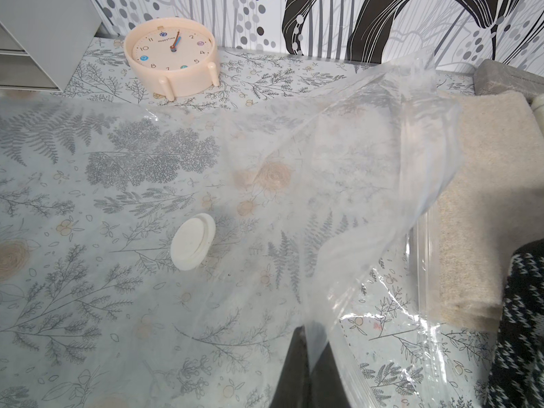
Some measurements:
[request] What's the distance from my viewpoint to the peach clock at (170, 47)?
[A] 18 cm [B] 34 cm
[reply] [B] 34 cm
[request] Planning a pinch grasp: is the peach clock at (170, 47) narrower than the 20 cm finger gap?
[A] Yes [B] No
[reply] [A] Yes
